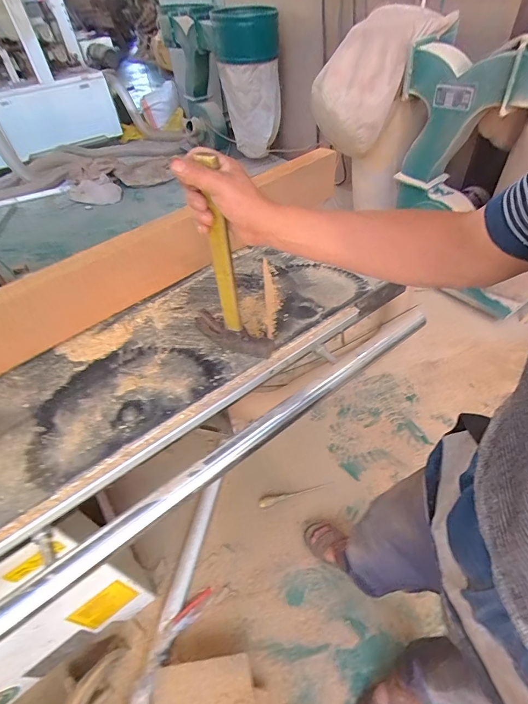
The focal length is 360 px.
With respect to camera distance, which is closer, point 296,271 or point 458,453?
point 458,453

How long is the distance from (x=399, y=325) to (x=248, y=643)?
3.214ft

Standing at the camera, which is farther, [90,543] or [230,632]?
[230,632]

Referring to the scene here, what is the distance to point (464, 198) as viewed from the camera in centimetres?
170.6

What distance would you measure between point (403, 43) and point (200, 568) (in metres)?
2.114

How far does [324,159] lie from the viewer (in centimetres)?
90.5

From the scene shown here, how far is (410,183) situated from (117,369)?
166.1 centimetres

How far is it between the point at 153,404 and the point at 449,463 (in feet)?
1.420

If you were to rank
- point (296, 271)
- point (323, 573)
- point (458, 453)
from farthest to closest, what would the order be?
1. point (323, 573)
2. point (296, 271)
3. point (458, 453)

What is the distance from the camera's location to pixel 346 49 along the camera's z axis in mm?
1498

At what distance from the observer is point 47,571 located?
46.2 cm

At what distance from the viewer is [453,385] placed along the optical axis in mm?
1546

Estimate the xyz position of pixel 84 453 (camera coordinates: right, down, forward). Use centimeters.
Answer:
(-25.9, 14.6, 53.5)

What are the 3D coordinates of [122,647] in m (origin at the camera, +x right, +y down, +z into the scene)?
(-0.388, 0.807, 1.026)

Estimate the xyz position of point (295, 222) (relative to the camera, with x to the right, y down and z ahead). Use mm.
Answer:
(38, -156, 431)

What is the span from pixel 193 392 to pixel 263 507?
0.849 meters

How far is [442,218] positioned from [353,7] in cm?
234.4

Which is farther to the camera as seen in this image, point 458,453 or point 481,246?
point 458,453

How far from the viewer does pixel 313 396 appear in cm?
60.3

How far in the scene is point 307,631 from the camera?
1.053 metres

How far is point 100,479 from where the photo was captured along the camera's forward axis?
20.14 inches

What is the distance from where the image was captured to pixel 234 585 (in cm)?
113.2

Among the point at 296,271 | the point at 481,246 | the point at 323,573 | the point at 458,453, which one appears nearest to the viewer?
the point at 481,246
